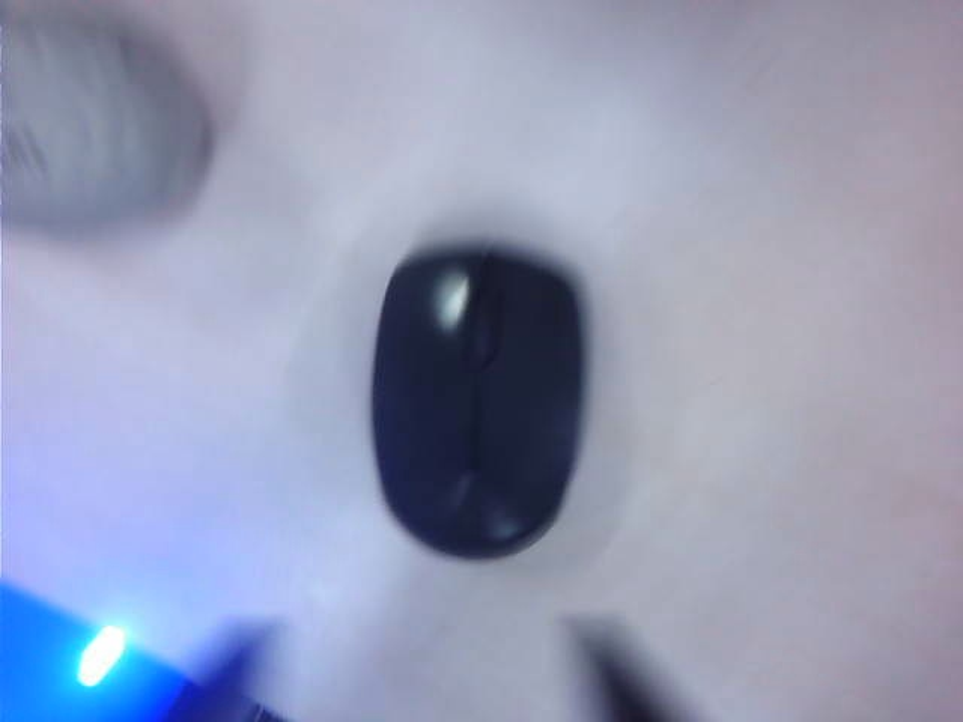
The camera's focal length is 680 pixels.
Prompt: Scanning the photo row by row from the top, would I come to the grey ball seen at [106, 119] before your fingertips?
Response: Yes.

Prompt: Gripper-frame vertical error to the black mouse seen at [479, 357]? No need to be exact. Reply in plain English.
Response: The up/down offset of the black mouse seen at [479, 357] from the tool axis, in the gripper frame, is 2 cm down.

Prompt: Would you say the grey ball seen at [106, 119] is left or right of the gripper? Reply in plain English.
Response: The grey ball seen at [106, 119] lies to the gripper's left.

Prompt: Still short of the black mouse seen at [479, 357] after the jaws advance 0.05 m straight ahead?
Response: Yes.

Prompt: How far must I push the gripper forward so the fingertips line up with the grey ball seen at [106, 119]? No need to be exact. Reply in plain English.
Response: The gripper's remaining advance to be level with the grey ball seen at [106, 119] is 11 cm.

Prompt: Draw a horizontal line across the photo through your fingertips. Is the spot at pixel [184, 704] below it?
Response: Yes.

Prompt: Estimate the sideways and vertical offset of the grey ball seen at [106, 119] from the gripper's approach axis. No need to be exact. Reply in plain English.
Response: In the tool frame, pointing the fingers straight at the grey ball seen at [106, 119] calls for a shift of 9 cm left and 4 cm up.

